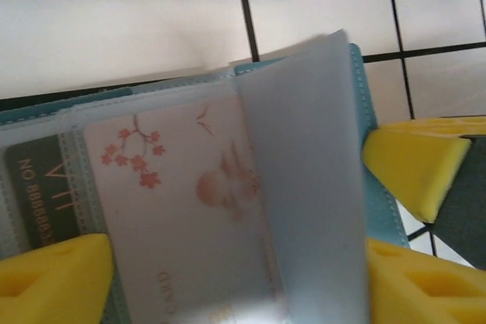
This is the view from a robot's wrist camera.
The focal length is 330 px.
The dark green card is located 2.1 inches from the end effector's fingertips.
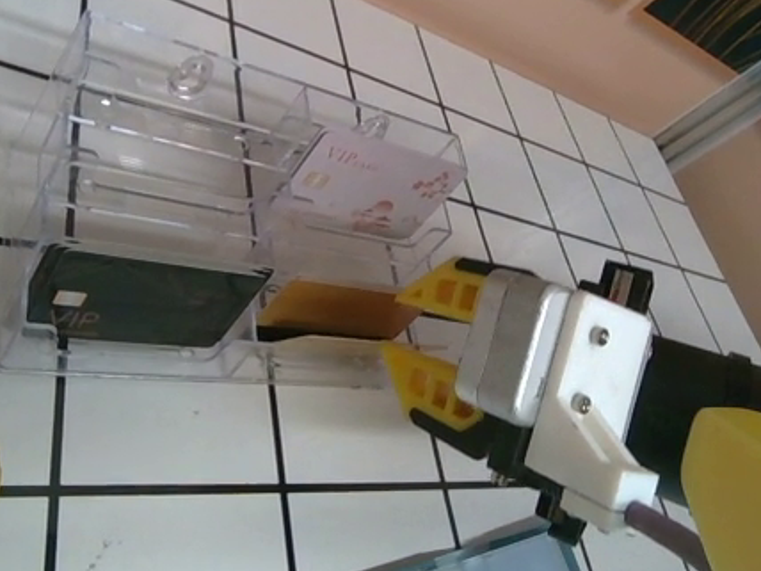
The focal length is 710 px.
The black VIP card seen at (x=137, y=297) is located 8.0 inches from the end effector's fingertips.
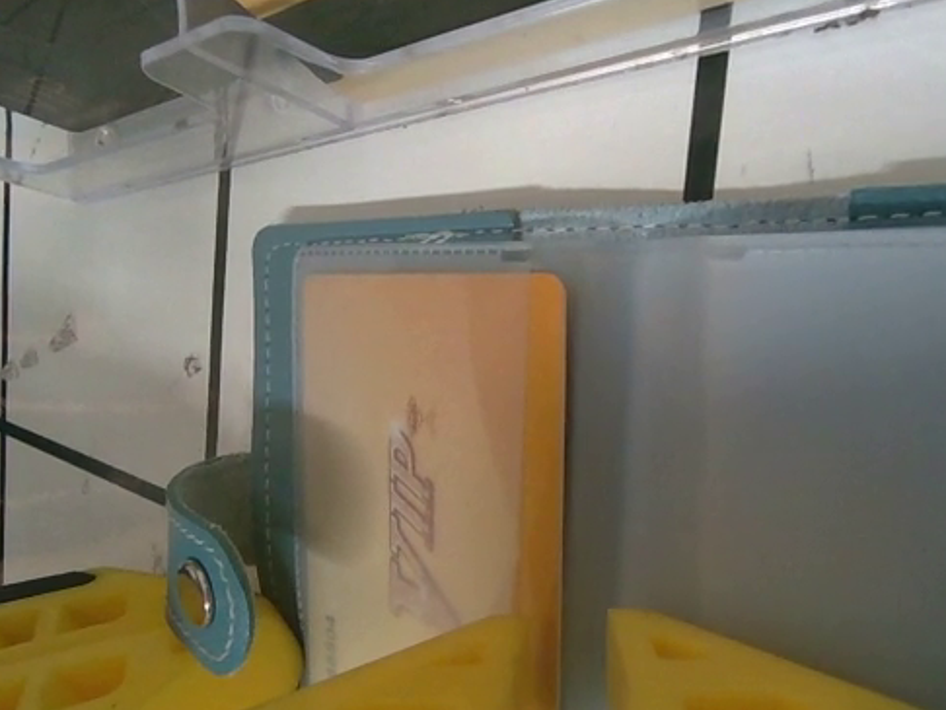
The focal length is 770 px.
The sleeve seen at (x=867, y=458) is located 1.7 inches from the end effector's fingertips.
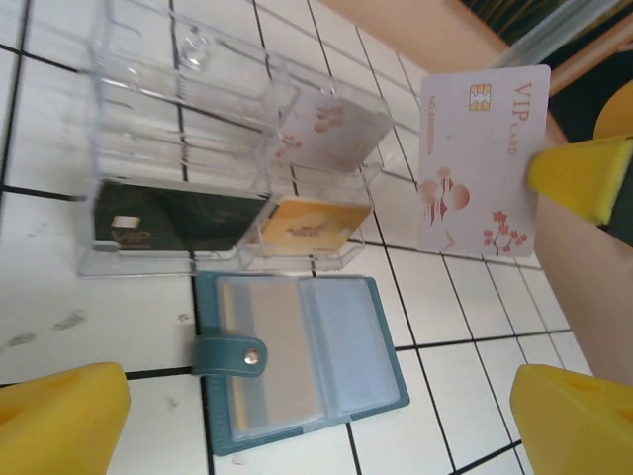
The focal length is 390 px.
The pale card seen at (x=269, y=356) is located 6.1 inches from the end effector's fingertips.
